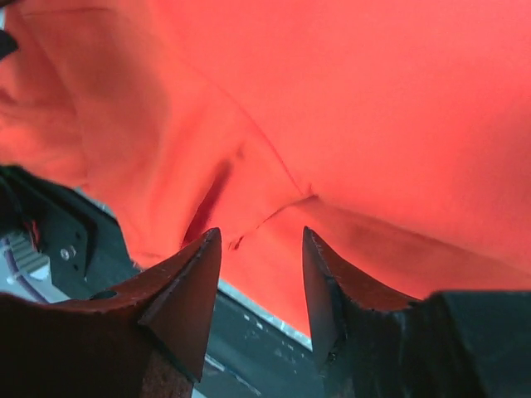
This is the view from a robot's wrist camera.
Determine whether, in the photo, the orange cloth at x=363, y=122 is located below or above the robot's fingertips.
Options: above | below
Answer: above
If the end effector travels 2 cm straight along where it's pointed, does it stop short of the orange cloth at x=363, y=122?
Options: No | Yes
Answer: Yes
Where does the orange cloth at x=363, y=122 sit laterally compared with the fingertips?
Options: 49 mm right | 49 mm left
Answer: 49 mm right
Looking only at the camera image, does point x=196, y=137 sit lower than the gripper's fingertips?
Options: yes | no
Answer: no
